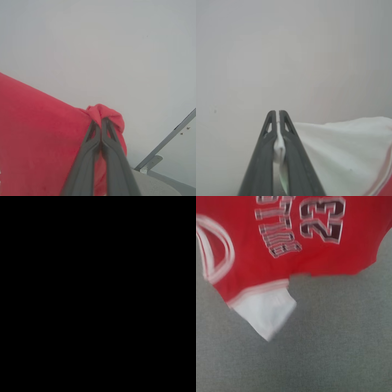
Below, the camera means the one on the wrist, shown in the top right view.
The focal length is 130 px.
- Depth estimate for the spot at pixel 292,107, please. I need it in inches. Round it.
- 17in
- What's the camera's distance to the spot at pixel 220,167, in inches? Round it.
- 18in
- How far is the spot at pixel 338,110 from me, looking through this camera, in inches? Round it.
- 19in
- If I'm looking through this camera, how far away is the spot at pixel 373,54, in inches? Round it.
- 18in
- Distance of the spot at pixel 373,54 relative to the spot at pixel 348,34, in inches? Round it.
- 4in
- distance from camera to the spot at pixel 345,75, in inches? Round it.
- 17in
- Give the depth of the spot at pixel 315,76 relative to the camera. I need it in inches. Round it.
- 17in
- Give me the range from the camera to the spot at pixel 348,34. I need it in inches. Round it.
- 18in
